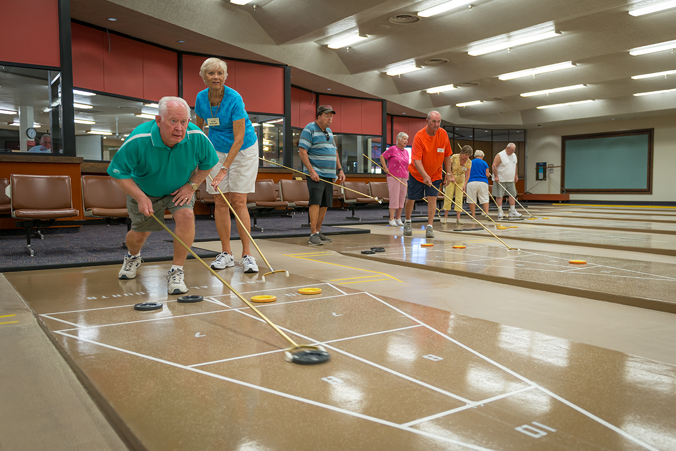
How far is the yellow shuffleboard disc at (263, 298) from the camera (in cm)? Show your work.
Edge pixels: (250, 298), (276, 298)
Real size: about 14.6 cm
Size in the image = 276 - 250 = 26 px
Focal length: about 500 px
Depth = focal length * real size / size in the image = 500 * 14.6 / 26 = 280.8 cm
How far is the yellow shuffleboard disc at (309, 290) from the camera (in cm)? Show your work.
Edge pixels: (297, 291), (321, 291)
Real size: about 14.5 cm
Size in the image = 321 - 297 = 24 px
Depth = focal length * real size / size in the image = 500 * 14.5 / 24 = 302.1 cm
